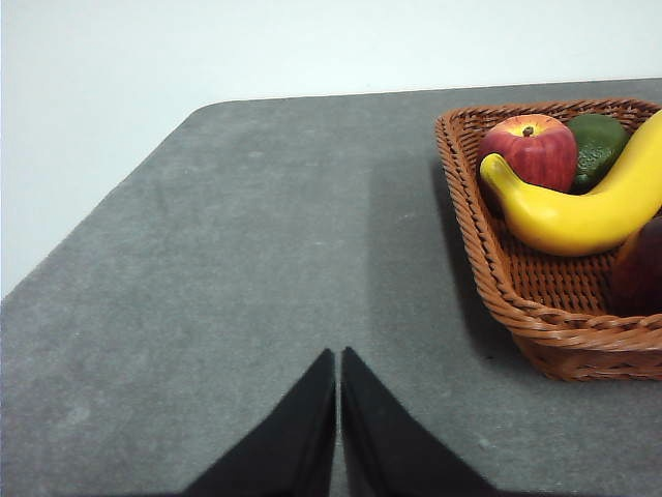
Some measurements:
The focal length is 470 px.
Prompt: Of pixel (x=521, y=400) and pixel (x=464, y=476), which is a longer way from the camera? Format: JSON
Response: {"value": "pixel (x=521, y=400)"}

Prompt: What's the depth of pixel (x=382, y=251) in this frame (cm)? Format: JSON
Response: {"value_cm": 36.1}

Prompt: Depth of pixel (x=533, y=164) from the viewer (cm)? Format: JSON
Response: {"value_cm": 31.9}

